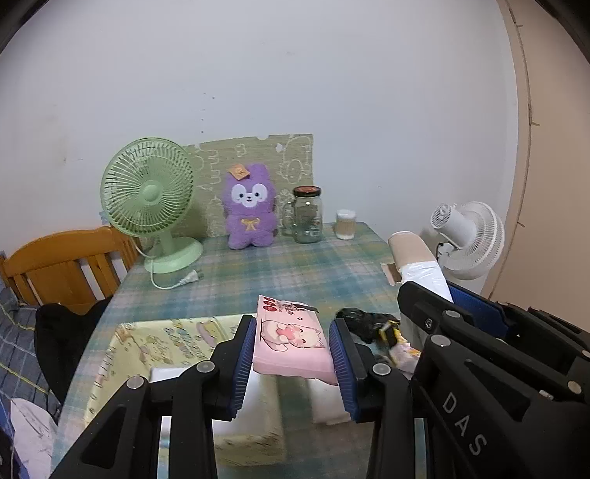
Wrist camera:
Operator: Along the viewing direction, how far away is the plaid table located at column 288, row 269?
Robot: 20.7 inches.
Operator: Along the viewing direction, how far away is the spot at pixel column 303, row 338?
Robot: 4.5 inches.
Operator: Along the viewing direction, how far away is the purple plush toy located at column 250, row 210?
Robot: 23.2 inches.
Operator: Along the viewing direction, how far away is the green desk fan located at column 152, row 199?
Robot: 16.3 inches.
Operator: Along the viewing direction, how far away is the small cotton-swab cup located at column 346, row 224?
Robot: 25.0 inches.
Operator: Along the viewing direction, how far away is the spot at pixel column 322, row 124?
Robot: 24.7 inches.
